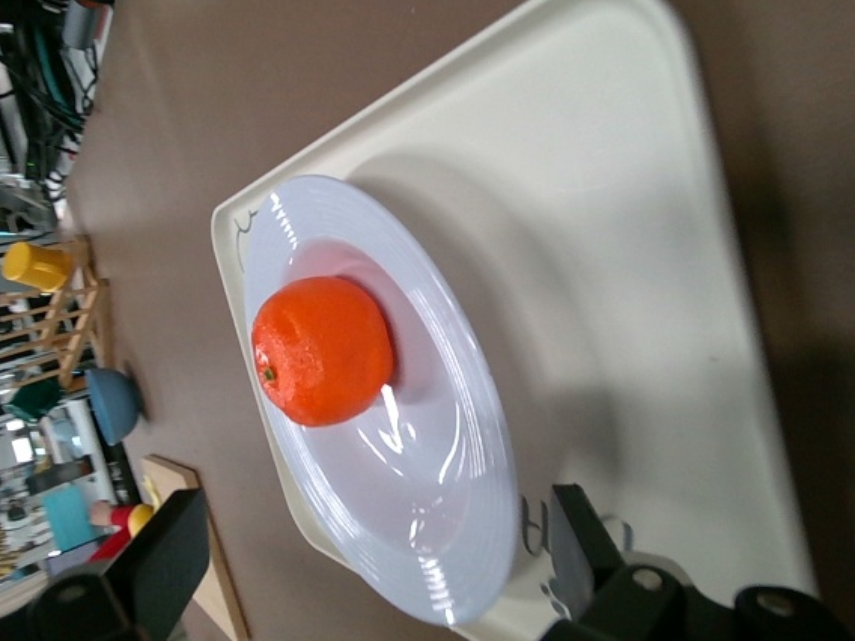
will need to grip the orange at <319, 331>, how wide is it
Measure in m. Digits only.
Answer:
0.067
Given the tray at <547, 163> and the orange at <319, 331>, return the one farther from the camera.
Answer:
orange
The plate at <407, 483> is how far from the camera? Measure in m. Digits only.
Answer:
0.323
